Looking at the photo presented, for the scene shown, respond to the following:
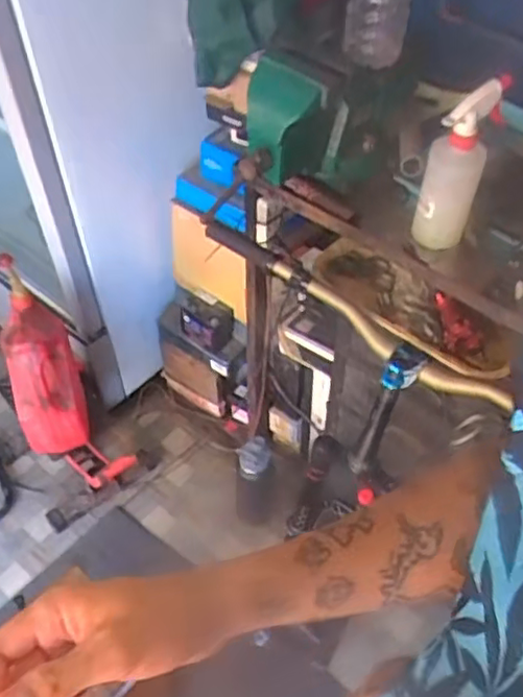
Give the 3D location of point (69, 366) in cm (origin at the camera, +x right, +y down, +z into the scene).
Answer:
(-41.6, 4.2, 146.7)

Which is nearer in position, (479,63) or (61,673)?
(61,673)

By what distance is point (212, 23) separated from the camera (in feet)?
4.169

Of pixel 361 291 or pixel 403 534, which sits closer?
pixel 403 534

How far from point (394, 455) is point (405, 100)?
64.0 cm

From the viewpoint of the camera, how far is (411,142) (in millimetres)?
1200

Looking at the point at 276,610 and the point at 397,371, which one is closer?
the point at 276,610

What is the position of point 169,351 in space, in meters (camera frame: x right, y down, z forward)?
(-0.233, 0.010, 1.722)

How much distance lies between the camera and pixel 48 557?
5.367ft

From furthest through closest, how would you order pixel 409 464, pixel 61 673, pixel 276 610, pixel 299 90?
pixel 409 464 > pixel 299 90 > pixel 276 610 > pixel 61 673

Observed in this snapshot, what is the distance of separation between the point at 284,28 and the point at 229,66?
121 millimetres

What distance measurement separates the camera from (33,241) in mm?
1844

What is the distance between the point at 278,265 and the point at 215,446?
32.39 inches

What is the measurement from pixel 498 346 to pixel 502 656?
0.759m

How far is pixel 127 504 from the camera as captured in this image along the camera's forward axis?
5.574ft

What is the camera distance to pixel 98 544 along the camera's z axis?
168.8 centimetres

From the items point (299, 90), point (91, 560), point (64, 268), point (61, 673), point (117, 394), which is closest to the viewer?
point (61, 673)

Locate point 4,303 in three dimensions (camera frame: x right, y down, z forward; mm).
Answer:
(-732, -126, 1945)

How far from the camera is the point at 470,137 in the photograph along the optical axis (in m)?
0.883

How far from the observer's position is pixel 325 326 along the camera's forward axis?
1405 millimetres

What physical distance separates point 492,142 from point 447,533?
781mm

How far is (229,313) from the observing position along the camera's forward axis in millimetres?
1639

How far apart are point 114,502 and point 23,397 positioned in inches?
17.28
